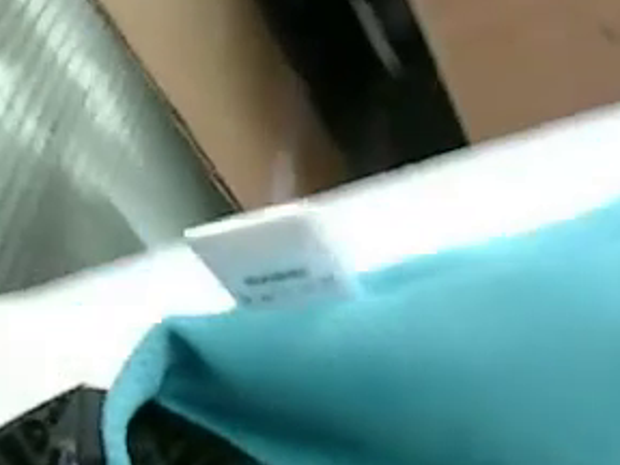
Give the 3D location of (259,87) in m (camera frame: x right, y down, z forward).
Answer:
(-0.095, -0.272, 1.834)

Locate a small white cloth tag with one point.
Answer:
(270, 257)

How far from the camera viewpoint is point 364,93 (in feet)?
7.89

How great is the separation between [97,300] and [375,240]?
0.22 m

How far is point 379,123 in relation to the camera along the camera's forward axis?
90.44 inches

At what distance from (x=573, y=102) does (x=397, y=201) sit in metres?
1.09

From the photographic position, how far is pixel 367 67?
2.43 meters

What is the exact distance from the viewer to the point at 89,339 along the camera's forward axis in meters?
0.67

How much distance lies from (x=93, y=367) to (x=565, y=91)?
46.29 inches

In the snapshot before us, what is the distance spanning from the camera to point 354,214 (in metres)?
0.65

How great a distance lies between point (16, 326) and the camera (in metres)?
0.72

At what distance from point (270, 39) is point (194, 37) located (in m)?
0.30

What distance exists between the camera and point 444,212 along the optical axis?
614 millimetres

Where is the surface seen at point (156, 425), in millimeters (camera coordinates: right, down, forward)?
(-19, 24, 120)

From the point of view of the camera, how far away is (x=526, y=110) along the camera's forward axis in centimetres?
167.0
